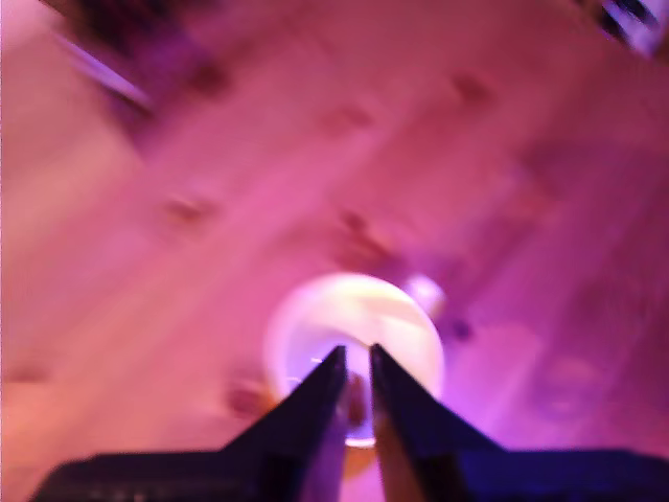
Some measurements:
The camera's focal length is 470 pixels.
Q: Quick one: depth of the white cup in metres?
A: About 0.255 metres.
